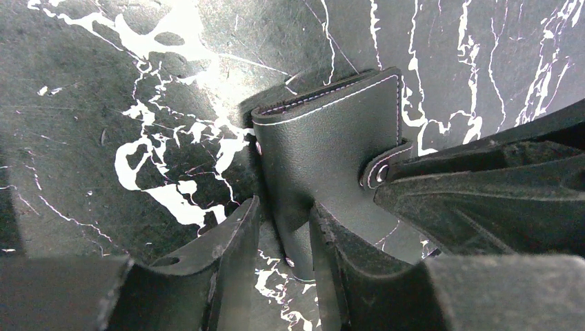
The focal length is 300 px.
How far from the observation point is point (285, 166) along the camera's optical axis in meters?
0.133

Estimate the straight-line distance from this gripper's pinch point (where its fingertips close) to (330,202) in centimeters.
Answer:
2.5

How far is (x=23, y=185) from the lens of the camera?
0.101 m

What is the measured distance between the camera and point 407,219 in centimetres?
13.9

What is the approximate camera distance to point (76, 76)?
0.096m

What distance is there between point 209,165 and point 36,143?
0.060 metres

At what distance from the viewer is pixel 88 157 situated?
0.107 m

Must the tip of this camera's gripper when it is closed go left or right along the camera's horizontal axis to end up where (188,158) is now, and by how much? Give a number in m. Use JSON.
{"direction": "left", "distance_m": 0.039}

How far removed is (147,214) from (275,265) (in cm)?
8.1

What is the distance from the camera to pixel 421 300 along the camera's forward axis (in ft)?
0.109

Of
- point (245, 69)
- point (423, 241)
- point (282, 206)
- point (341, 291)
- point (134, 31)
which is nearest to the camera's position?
point (341, 291)

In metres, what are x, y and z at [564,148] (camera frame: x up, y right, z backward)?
(0.007, 0.097, -0.103)

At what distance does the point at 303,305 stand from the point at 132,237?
127mm

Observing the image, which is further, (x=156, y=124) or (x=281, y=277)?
(x=281, y=277)

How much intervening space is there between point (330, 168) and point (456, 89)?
11.1 cm

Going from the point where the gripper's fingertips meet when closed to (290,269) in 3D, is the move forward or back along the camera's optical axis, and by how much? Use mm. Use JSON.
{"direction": "forward", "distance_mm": 34}

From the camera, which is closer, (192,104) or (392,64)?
(192,104)

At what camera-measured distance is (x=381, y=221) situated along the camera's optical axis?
182 millimetres

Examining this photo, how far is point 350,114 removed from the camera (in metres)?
0.137

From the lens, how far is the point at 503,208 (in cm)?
10.0

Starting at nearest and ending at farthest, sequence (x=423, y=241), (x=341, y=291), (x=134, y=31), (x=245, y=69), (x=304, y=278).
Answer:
(x=341, y=291), (x=134, y=31), (x=245, y=69), (x=304, y=278), (x=423, y=241)

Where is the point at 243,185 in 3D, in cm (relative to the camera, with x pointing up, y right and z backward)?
(-0.8, -2.1, -14.3)

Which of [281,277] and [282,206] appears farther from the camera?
[281,277]

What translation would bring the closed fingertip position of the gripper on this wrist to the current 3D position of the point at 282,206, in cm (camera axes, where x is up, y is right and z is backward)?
(-0.1, 0.0, 0.4)

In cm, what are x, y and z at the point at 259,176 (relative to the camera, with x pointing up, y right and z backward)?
(-0.4, -1.4, -14.6)

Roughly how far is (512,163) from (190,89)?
12.8 centimetres

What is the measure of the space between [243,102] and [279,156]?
1.09 inches
